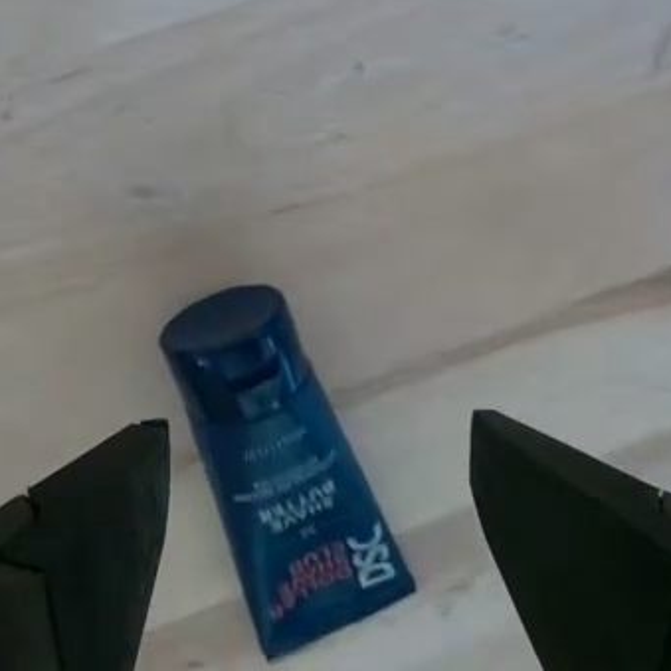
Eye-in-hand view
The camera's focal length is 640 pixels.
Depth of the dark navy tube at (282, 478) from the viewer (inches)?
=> ~6 in
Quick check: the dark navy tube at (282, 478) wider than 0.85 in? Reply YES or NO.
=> YES
